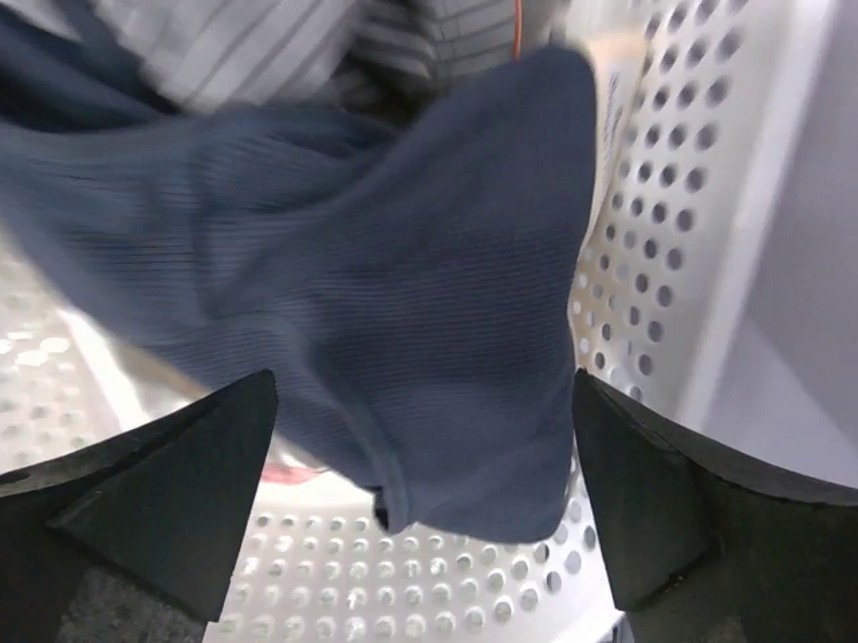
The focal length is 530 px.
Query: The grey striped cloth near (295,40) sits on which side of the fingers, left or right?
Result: left
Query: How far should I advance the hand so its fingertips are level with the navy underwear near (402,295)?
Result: roughly 20 mm
